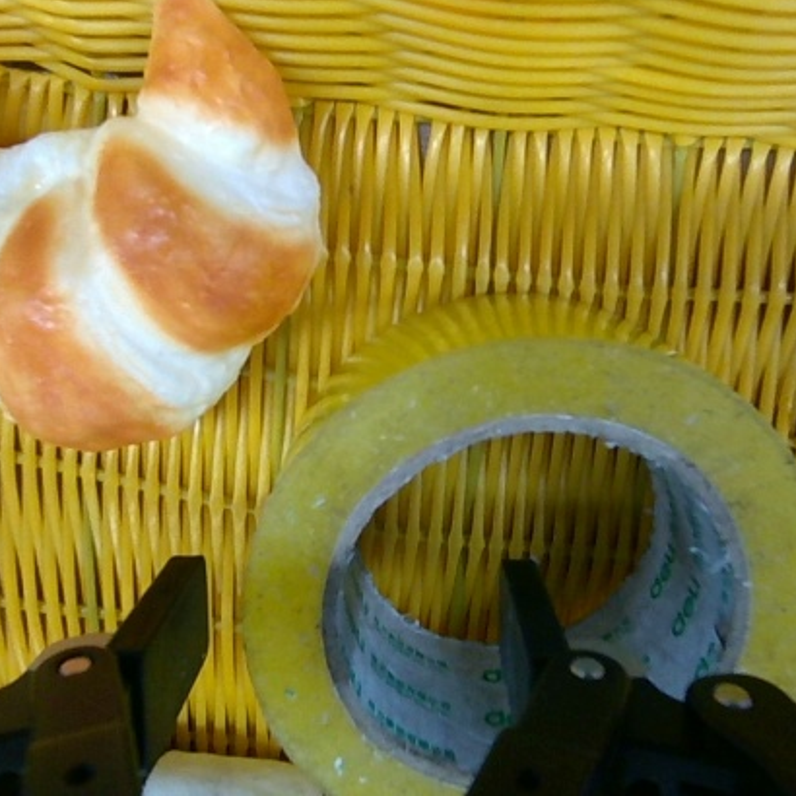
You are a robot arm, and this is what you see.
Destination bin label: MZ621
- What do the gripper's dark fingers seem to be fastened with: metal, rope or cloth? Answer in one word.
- Metal
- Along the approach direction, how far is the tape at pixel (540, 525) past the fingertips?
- Around 2.9 cm to go.
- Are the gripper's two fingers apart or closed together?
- The gripper's two fingers are apart.
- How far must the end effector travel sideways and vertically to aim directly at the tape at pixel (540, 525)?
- Move 4.7 cm to the right and 1.2 cm up.
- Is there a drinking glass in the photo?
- No, there is no drinking glass in view.
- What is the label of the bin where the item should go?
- The item should go in the bin labelled MZ621.
